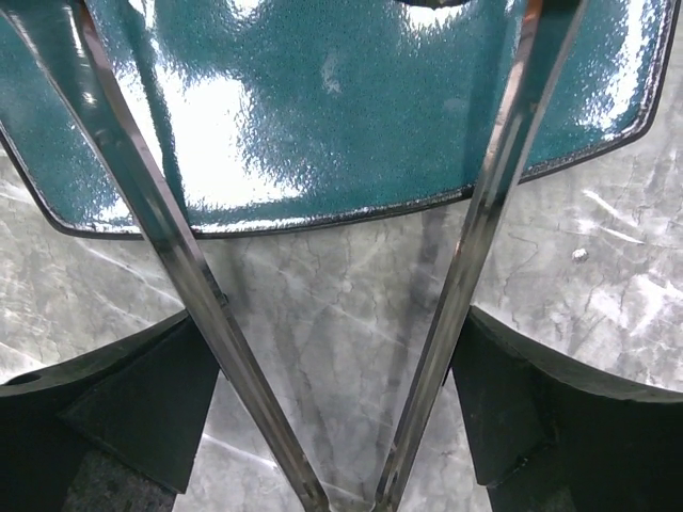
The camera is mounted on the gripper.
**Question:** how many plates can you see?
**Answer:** just one

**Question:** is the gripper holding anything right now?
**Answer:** no, there's nothing between its fingertips.

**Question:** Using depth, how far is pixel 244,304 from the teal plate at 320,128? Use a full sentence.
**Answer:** distance from pixel 244,304 to the teal plate at 320,128 is roughly 7.1cm

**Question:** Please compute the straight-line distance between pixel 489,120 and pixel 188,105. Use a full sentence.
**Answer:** The estimated distance from pixel 188,105 to pixel 489,120 is 8.4cm.

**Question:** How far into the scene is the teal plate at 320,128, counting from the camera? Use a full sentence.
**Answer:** The image puts the teal plate at 320,128 at a depth of 11.9cm.

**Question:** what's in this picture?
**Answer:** a gripper with two long fingers is over a grey marbled surface, with a shiny teal plate with a dark rim at the top.

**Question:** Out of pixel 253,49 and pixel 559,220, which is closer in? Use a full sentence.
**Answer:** When pixel 253,49 and pixel 559,220 are compared by distance to the camera, the closer is pixel 253,49.

